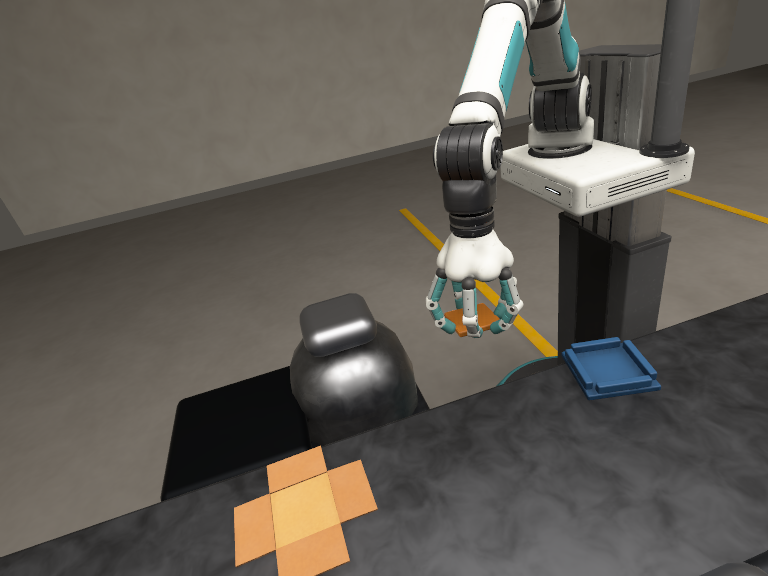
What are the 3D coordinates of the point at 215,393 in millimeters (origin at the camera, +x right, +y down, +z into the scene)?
(-597, 374, 1576)

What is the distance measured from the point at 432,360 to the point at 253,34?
15.941 ft

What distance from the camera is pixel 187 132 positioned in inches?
218.17

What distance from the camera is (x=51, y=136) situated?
5.18 meters

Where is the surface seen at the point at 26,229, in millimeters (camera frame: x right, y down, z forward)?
(-4448, -728, 5536)

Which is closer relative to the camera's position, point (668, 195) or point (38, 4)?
point (668, 195)

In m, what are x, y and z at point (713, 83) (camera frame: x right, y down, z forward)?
(4.717, -2.927, 6.370)

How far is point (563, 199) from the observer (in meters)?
0.94

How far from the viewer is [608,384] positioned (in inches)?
31.18

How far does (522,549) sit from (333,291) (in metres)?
2.52

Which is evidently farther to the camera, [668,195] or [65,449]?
[668,195]

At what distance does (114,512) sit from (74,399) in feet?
3.23

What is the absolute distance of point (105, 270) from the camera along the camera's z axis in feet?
13.40

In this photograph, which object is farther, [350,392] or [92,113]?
[92,113]

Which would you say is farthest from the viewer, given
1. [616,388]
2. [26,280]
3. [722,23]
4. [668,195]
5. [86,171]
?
[722,23]

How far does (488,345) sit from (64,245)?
4.92 m

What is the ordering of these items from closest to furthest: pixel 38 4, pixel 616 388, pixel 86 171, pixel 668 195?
pixel 616 388, pixel 668 195, pixel 38 4, pixel 86 171

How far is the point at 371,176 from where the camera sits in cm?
524.1

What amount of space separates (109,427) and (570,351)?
228.7cm

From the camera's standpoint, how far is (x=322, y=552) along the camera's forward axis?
0.64m

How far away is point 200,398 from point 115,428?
39.62 inches

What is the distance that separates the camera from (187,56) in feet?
17.02

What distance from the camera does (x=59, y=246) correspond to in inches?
194.29
